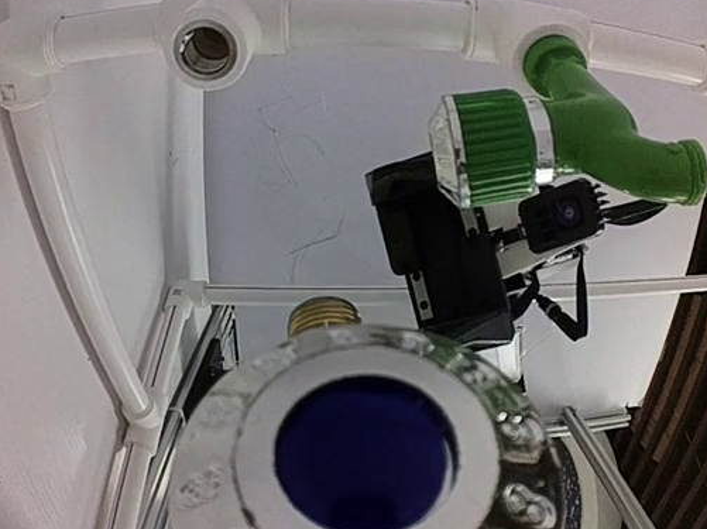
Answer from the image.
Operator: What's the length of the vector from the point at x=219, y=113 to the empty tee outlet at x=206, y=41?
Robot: Approx. 568mm.
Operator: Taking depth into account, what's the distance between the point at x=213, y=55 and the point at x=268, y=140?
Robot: Approx. 566mm.
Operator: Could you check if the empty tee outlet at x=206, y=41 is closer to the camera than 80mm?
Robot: No.
